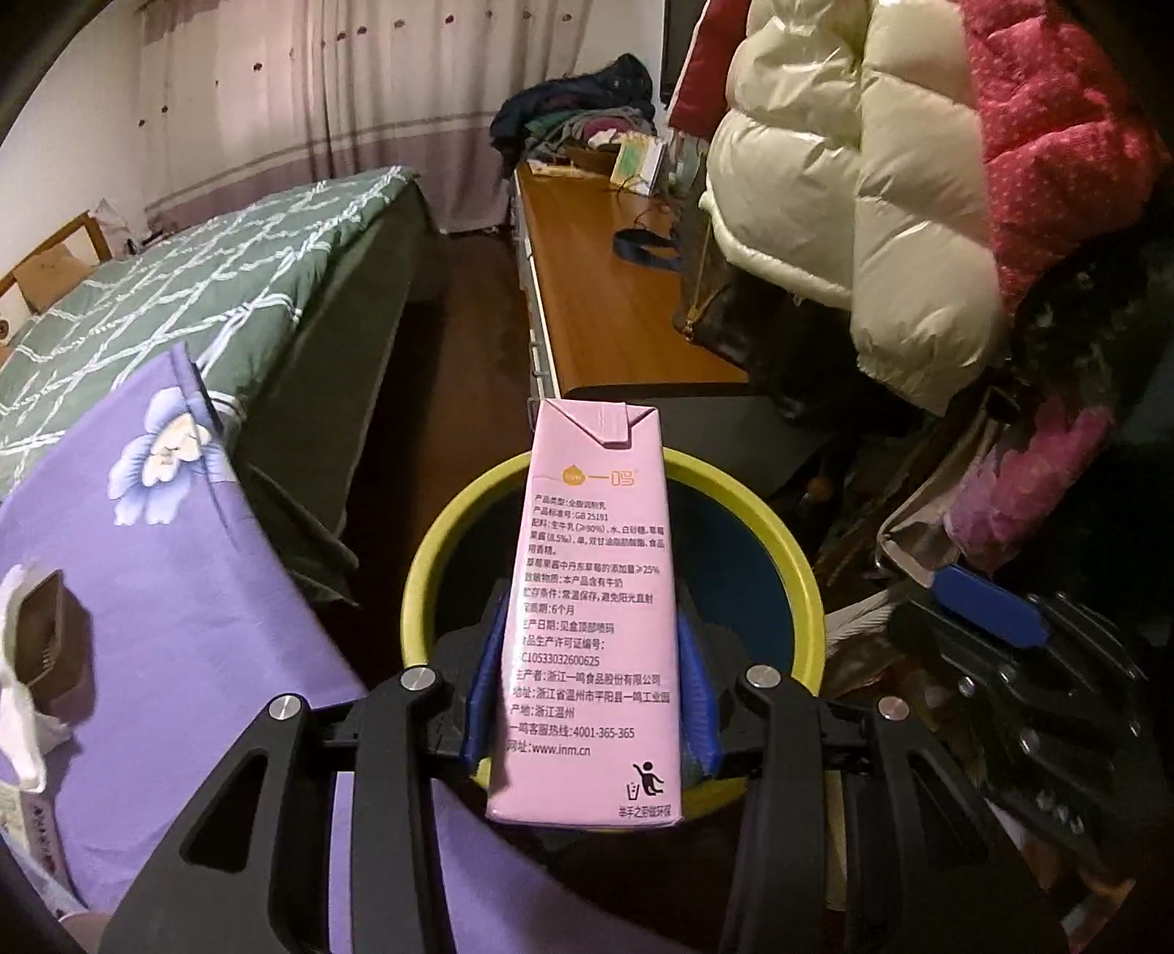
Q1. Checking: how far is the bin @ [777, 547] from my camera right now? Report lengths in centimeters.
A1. 26.2 cm

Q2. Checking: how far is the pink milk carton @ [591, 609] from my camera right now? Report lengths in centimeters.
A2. 9.8 cm

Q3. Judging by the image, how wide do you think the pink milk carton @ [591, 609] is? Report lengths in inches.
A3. 1.5 in

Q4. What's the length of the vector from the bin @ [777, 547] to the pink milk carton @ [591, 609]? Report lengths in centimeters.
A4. 20.3 cm

